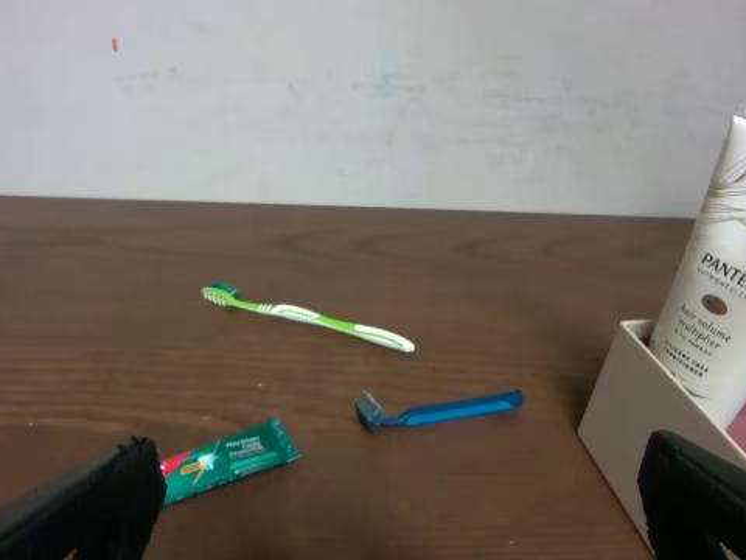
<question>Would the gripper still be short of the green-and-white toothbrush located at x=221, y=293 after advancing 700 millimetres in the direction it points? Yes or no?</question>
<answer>no</answer>
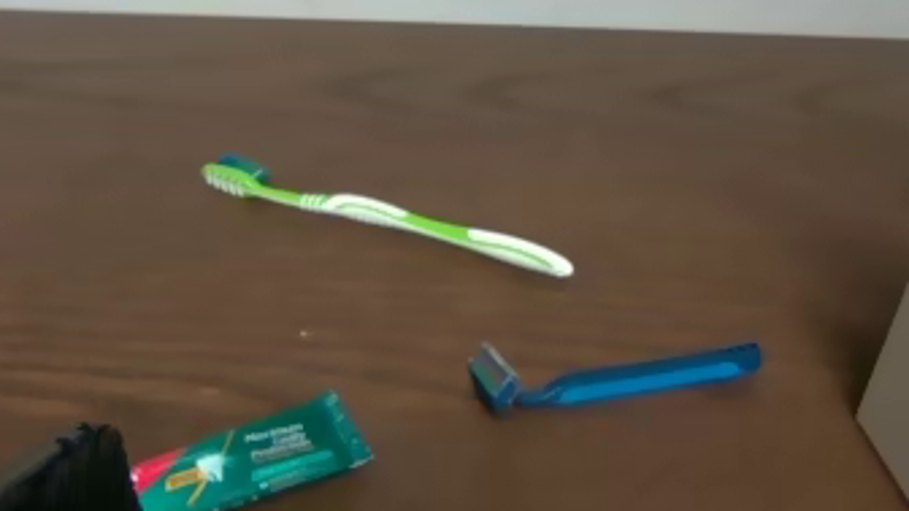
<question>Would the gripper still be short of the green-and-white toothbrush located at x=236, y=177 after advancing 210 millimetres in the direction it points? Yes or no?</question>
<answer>yes</answer>
